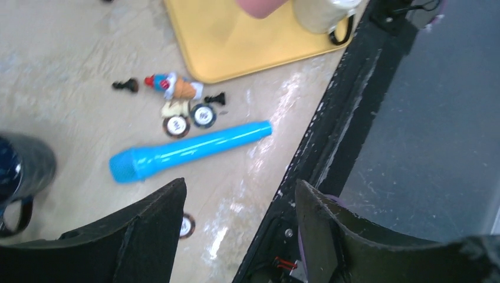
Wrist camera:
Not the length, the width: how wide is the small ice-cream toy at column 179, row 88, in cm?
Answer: 3.5 centimeters
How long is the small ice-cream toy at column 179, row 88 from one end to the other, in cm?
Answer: 7.3 centimeters
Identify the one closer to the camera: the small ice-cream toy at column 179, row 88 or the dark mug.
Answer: The dark mug
